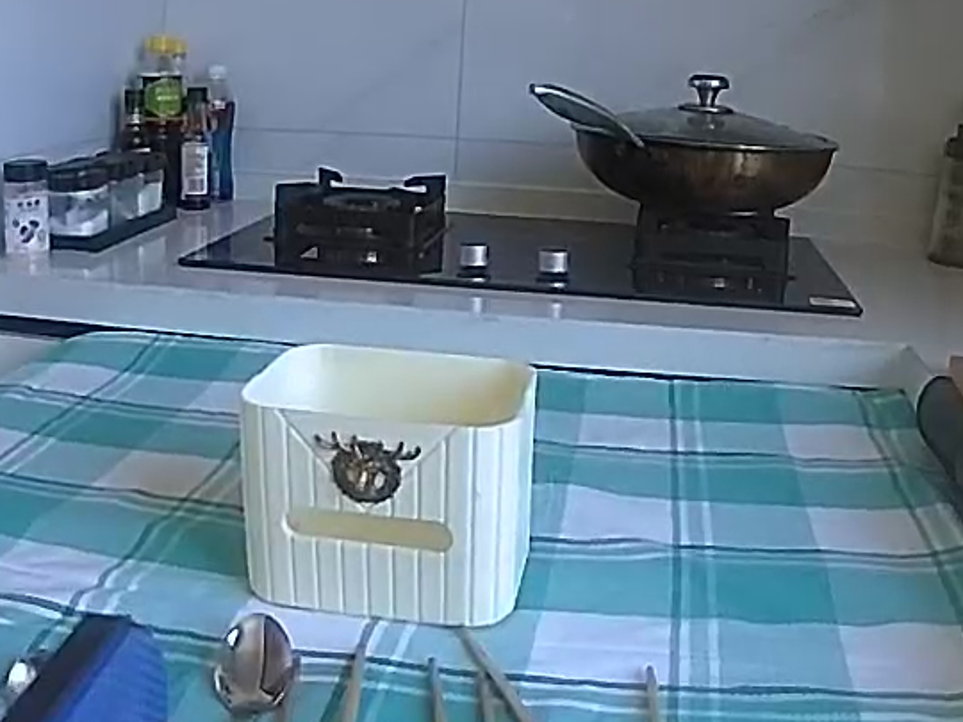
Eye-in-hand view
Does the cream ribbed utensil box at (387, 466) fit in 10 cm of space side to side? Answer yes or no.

no

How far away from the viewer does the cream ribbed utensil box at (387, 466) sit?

Around 58.2 cm.

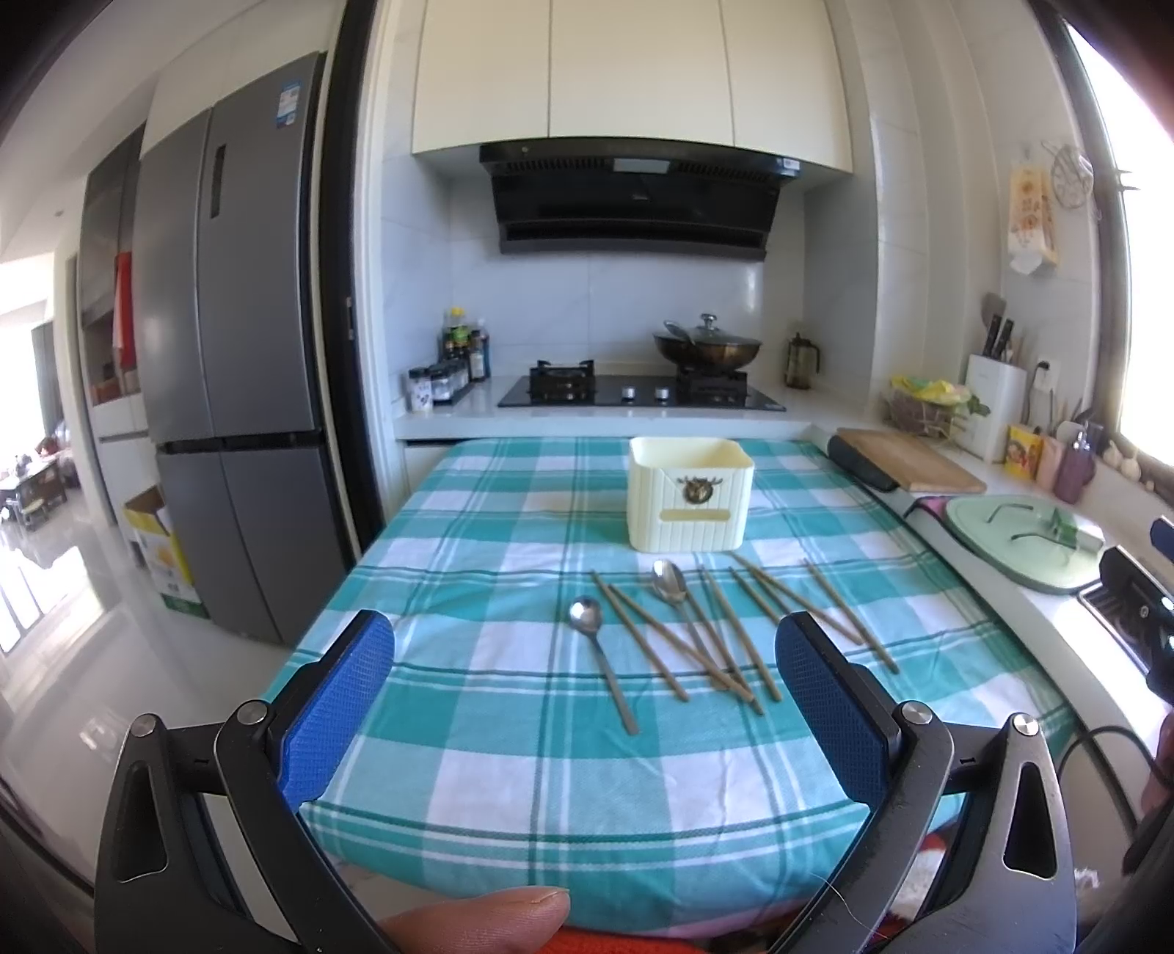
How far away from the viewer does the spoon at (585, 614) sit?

Around 46.9 cm.

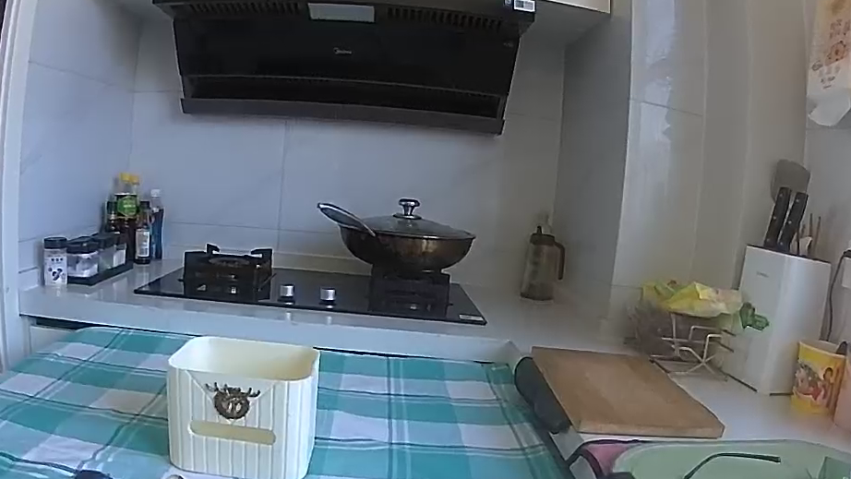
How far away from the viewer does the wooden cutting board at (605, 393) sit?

Around 72.7 cm.

